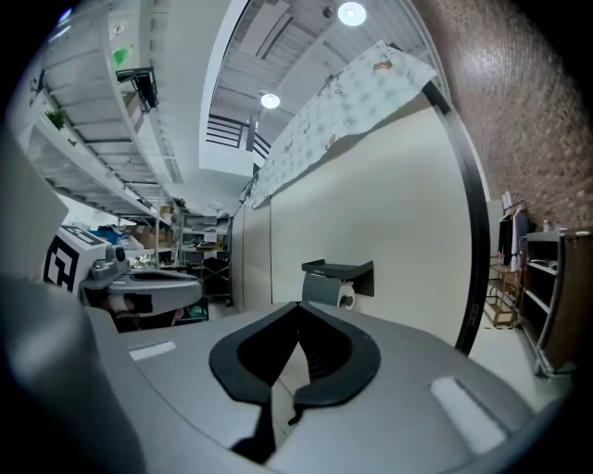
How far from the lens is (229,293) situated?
2278 mm

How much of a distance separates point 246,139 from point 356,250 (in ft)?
12.180

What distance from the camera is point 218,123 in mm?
2521

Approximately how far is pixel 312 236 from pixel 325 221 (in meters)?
0.092

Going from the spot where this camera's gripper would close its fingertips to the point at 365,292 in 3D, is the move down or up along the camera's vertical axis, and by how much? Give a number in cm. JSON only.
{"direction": "down", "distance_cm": 11.9}

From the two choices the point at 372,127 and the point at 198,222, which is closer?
the point at 372,127

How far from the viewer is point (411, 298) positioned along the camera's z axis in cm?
25.9

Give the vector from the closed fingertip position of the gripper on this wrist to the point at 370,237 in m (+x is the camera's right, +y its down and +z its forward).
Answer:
(0.212, -0.039, 0.261)

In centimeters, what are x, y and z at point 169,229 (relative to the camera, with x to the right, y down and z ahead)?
(-224.9, -6.1, 195.5)

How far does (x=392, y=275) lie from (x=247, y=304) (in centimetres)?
154.0

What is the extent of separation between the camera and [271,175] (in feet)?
3.045

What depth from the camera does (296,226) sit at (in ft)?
2.240

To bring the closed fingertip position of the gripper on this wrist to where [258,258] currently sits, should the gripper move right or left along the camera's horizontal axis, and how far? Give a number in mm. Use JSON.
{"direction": "left", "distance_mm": 309}

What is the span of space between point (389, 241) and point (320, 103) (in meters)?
0.694

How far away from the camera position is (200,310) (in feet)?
4.561

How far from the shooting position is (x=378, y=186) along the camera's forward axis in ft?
1.142

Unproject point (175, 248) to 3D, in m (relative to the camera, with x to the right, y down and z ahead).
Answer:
(-2.440, 0.321, 2.285)

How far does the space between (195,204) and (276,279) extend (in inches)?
131.72

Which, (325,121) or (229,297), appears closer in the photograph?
(325,121)

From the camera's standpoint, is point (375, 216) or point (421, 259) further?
point (375, 216)

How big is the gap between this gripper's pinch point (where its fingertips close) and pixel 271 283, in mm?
875

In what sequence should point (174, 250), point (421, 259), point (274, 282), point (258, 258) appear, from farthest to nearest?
point (174, 250), point (258, 258), point (274, 282), point (421, 259)

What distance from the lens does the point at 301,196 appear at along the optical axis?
25.80 inches

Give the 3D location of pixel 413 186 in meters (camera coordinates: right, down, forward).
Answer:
(0.279, -0.110, 0.269)

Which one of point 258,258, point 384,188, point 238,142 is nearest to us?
point 384,188

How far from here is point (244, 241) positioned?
5.232ft

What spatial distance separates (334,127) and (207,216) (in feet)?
11.549
